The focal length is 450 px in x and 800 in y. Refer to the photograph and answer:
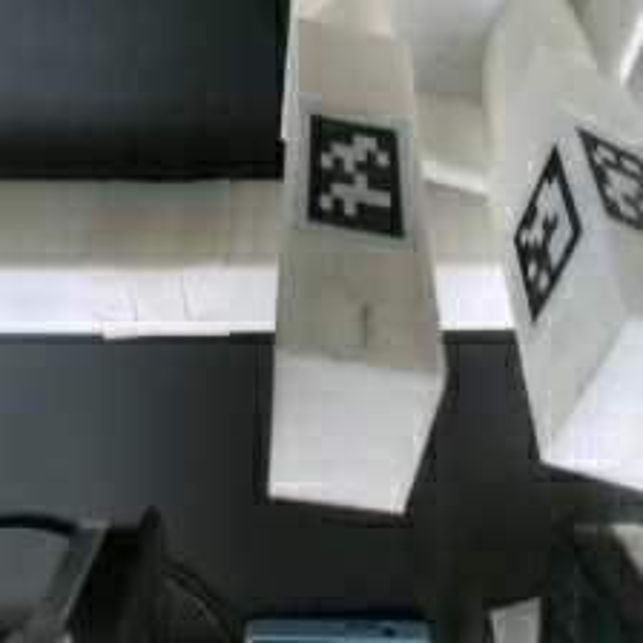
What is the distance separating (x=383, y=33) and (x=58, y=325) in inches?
5.40

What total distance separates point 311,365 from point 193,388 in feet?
0.60

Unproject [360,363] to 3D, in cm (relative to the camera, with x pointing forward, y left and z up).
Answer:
(7.6, -0.6, -0.4)

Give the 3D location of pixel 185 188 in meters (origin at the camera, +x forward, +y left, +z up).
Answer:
(0.186, 0.058, 0.030)

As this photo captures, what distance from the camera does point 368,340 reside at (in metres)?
0.08

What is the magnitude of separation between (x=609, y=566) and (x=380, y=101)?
6.8cm

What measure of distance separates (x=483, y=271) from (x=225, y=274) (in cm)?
9.5

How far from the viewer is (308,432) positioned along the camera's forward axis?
8.4 centimetres

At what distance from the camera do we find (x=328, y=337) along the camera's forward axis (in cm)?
7.7

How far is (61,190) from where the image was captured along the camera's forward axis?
185 mm

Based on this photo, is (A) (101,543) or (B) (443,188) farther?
(B) (443,188)

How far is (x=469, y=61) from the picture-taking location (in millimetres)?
161

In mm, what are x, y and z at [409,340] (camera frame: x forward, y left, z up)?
(79, -15, -2)

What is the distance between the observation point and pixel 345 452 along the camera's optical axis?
8.7 centimetres

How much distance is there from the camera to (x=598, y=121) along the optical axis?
0.389 ft

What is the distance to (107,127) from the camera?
0.582 feet

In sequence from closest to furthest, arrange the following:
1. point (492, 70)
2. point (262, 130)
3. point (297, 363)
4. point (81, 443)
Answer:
point (297, 363)
point (492, 70)
point (262, 130)
point (81, 443)

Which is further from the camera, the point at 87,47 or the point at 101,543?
the point at 87,47

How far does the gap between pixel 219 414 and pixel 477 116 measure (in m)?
0.16

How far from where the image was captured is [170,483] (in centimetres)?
28.2

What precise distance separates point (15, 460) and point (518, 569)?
33.6 cm

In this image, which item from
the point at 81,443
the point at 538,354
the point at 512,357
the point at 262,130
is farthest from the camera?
the point at 81,443

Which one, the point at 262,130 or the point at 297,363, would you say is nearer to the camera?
the point at 297,363
